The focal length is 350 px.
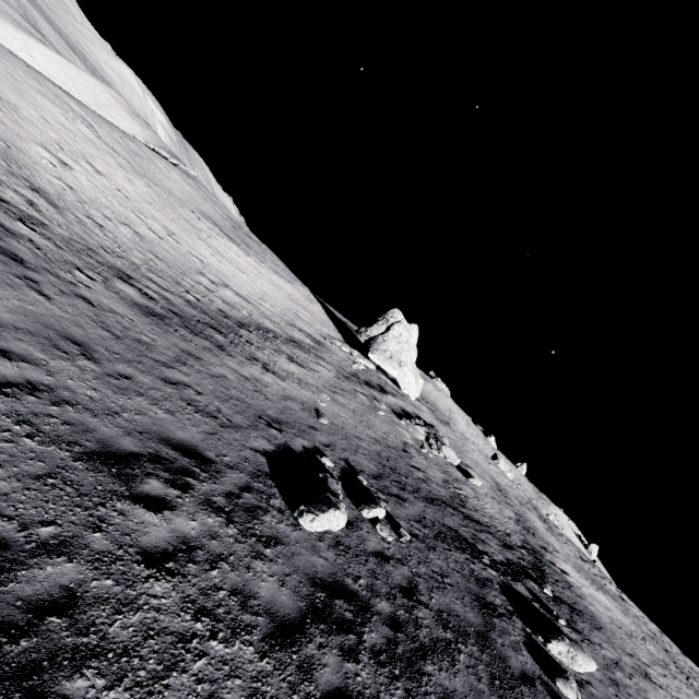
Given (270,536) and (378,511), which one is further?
(378,511)

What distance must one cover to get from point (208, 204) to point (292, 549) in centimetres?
3979

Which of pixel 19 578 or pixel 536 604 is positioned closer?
pixel 19 578

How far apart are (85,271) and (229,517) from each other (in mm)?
10943

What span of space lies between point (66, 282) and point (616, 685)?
2114cm

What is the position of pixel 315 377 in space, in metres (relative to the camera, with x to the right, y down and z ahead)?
(-1.98, 1.60, 20.09)

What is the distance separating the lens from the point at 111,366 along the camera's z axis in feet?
28.9

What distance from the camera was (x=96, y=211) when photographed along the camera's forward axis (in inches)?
714

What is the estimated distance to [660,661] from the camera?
54.0 feet

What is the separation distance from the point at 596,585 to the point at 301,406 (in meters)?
22.6

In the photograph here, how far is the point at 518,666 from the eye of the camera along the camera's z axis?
8438 millimetres

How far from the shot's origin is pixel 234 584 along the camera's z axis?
5.61m

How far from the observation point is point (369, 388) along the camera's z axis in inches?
1009

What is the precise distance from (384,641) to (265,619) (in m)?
2.63

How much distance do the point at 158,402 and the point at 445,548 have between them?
10.1 meters

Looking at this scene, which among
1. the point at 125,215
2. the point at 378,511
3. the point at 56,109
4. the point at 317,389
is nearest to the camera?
the point at 378,511

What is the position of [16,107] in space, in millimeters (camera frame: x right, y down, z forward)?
(-18600, -13530, 19547)

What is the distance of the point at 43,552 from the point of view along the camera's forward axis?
169 inches

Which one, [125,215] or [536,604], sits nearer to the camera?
[536,604]

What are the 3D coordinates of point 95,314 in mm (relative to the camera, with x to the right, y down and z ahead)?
(-7714, -1078, 10617)

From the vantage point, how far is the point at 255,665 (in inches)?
187

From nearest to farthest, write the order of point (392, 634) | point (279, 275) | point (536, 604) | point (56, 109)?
point (392, 634), point (536, 604), point (56, 109), point (279, 275)

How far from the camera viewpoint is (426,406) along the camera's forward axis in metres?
36.8
